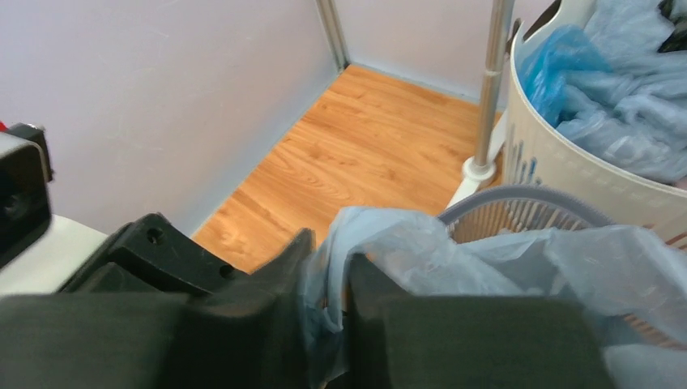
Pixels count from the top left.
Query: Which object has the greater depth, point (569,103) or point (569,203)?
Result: Point (569,103)
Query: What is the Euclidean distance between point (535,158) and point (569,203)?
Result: 9.6 cm
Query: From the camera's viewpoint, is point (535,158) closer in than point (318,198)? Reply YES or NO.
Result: YES
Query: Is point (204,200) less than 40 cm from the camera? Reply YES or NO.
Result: NO
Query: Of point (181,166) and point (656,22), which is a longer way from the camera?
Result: Point (181,166)
